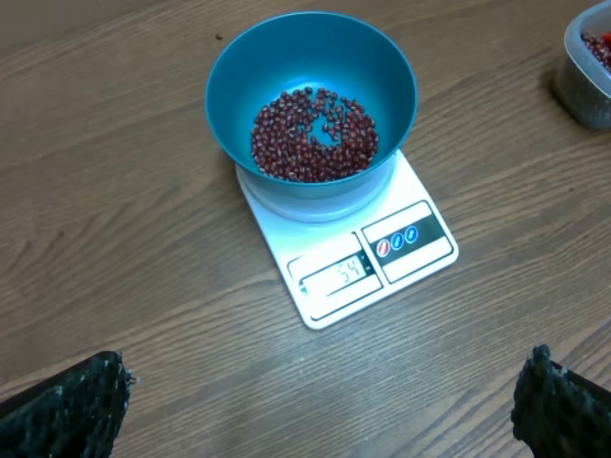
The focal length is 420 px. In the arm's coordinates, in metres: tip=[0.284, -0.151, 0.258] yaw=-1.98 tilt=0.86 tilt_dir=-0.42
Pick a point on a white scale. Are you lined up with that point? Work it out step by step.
White scale: pixel (359, 242)
Where the gripper would land if lowered straight down: (320, 397)
Error right in the picture: about 0.032 m
Error up in the picture: about 0.127 m
Picture right, in the arm's axes = (cos(yaw), sin(yaw)) = (cos(-1.98), sin(-1.98)) = (-0.398, -0.917)
Picture up, in the arm's axes = (-sin(yaw), cos(yaw)) = (0.917, -0.398)
Move = error right * picture right + error up * picture up = 0.032 * (-0.398, -0.917) + 0.127 * (0.917, -0.398) = (0.104, -0.080) m
Goal = tip + move = (0.284, -0.151) + (0.104, -0.080) = (0.388, -0.231) m
Length of the move = sqrt(0.104^2 + (-0.080)^2) = 0.131 m
Lined up (within 0.02 m)? 0.131 >= 0.02, so no
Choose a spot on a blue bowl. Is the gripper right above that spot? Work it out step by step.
Blue bowl: pixel (317, 50)
Where the gripper would land if lowered straight down: (320, 397)
Error right in the picture: about -0.008 m
Error up in the picture: about 0.294 m
Picture right, in the arm's axes = (cos(yaw), sin(yaw)) = (cos(-1.98), sin(-1.98)) = (-0.398, -0.917)
Picture up, in the arm's axes = (-sin(yaw), cos(yaw)) = (0.917, -0.398)
Move = error right * picture right + error up * picture up = -0.008 * (-0.398, -0.917) + 0.294 * (0.917, -0.398) = (0.273, -0.110) m
Goal = tip + move = (0.284, -0.151) + (0.273, -0.110) = (0.557, -0.261) m
Length of the move = sqrt(0.273^2 + (-0.110)^2) = 0.294 m
Lined up (within 0.02 m)? 0.294 >= 0.02, so no
